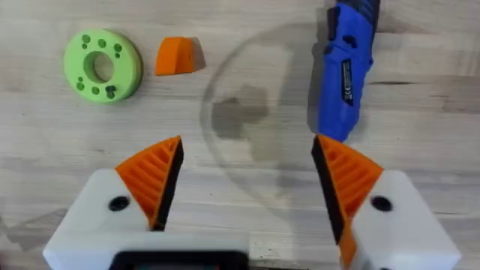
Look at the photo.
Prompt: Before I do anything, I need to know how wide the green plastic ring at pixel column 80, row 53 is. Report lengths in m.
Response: About 0.091 m

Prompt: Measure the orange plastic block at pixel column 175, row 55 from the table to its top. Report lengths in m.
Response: About 0.087 m

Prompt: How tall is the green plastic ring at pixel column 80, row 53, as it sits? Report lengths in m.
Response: About 0.025 m

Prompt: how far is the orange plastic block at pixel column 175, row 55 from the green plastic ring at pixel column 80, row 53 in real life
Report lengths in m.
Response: About 0.140 m

